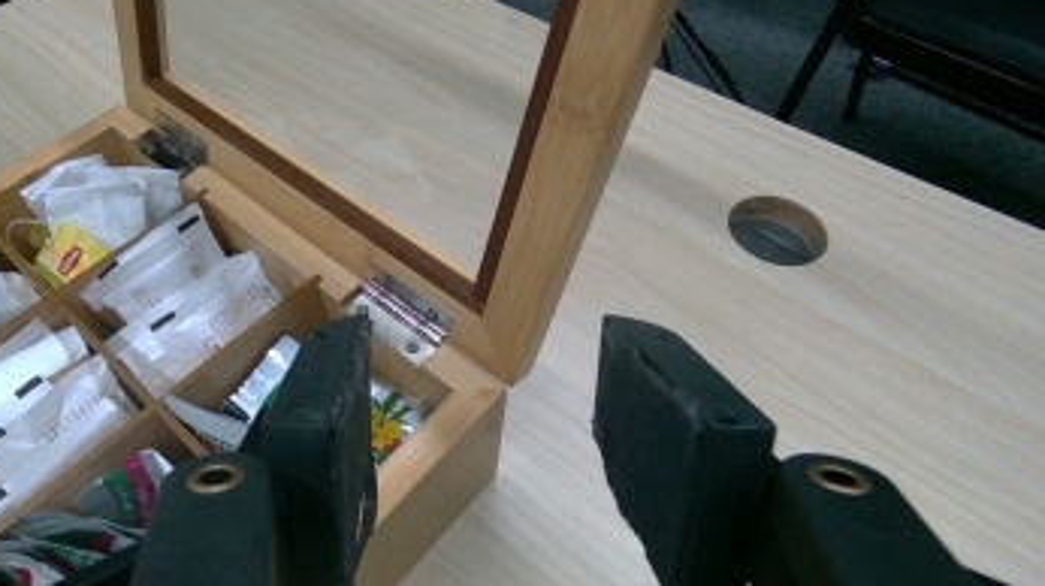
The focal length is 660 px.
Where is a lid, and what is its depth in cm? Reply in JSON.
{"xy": [430, 107], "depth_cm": 19.9}
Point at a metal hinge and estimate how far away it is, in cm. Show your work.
Pixel: (409, 324)
Opposite edges: (385, 340), (415, 295)
Size in pixels = √((415 - 385)² + (340 - 295)²) = 54 px
Actual size ≈ 1.9 cm
Distance from the camera = focal length · actual size / size in pixels = 660 · 1.9 / 54 = 23.2 cm
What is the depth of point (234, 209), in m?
0.26
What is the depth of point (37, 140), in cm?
40.6
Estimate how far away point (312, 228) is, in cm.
24.8
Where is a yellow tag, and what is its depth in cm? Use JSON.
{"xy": [70, 252], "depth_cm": 26.7}
